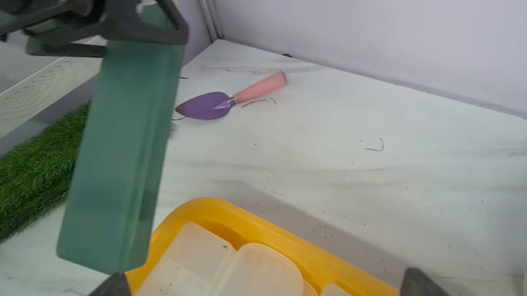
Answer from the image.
The yellow tray at (234, 224): move left or right to align with the gripper?
right
fingertips to the left of the green case at (105, 233)? Return a boolean.
false
If the goal is clearance from the pink handle, is the correct sideways move for the gripper right or left?
left
